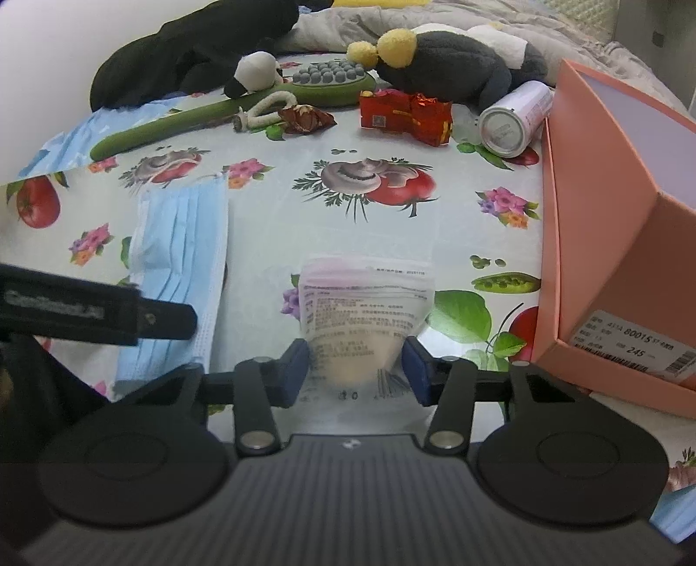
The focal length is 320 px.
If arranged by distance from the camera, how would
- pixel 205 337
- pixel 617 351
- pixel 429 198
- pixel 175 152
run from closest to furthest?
pixel 617 351, pixel 205 337, pixel 429 198, pixel 175 152

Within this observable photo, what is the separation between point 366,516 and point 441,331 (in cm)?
14.9

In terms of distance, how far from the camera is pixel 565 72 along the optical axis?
23.8 centimetres

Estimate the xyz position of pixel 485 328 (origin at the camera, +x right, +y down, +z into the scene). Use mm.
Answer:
(78, 36, 178)

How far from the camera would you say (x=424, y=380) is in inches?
3.82

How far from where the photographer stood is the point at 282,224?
0.803ft

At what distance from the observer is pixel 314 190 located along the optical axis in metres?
0.274

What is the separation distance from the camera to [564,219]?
18.2 centimetres

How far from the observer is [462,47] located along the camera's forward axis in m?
0.307

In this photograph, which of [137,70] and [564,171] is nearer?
[564,171]

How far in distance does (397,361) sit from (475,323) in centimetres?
6.8

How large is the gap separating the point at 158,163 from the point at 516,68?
51.0 cm

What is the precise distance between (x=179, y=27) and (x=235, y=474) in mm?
760

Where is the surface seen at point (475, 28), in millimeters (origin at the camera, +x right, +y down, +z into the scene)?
(193, -382, 381)

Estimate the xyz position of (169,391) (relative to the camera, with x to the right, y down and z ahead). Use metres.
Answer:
(-0.051, 0.034, 0.074)

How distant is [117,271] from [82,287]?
16.2cm

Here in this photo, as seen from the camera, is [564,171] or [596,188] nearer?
[596,188]

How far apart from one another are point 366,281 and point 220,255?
0.116 metres

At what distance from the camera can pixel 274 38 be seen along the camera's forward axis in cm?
59.2

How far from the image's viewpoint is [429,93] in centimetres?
37.4

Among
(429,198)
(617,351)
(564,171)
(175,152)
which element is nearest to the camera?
(617,351)

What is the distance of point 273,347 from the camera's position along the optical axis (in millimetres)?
176

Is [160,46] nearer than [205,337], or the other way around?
[205,337]
